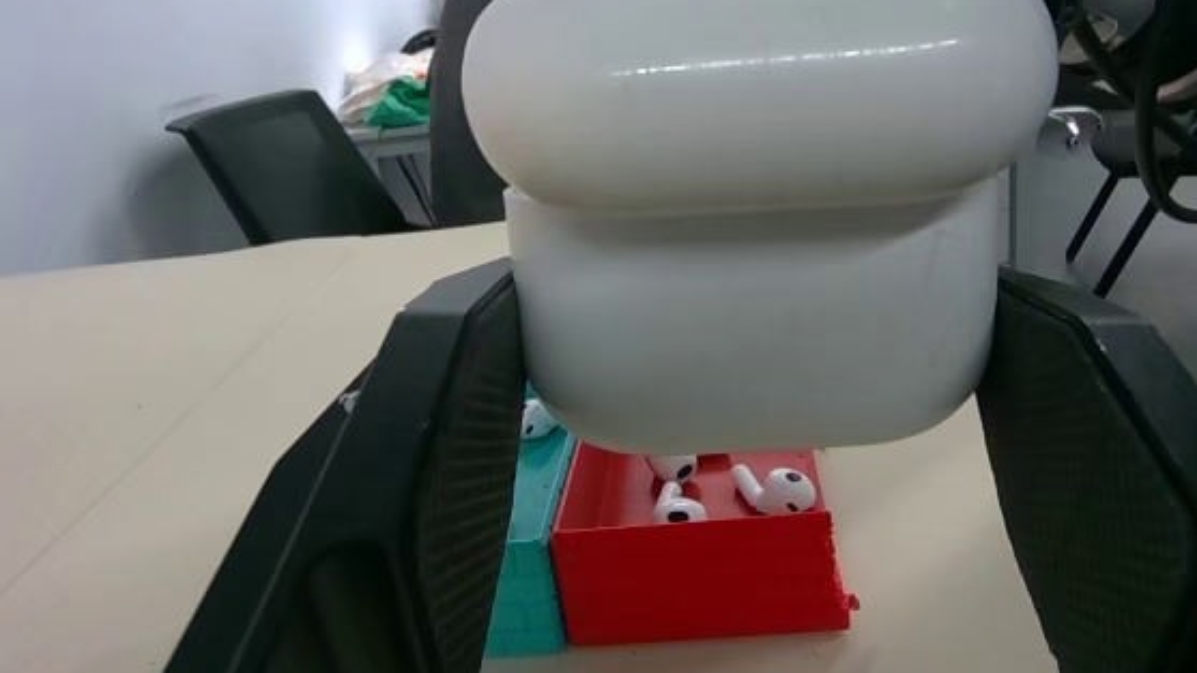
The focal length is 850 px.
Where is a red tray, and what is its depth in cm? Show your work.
Position in the image: (742, 573)
Edges: (551, 546), (832, 531)
Span in the image = √((832 − 551)² + (546 − 531)²) = 281 px
Actual span ≈ 7.5 cm
Depth = focal length × actual span ÷ span in the image = 850 × 7.5 ÷ 281 = 22.7 cm
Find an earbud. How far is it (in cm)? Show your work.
Position in the image: (785, 493)
Edges: (738, 488), (815, 495)
Span in the image = √((815 − 738)² + (495 − 488)²) = 77 px
Actual span ≈ 2.6 cm
Depth = focal length × actual span ÷ span in the image = 850 × 2.6 ÷ 77 = 28.7 cm
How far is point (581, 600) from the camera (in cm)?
23.1
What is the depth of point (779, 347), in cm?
8.4
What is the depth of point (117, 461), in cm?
37.1
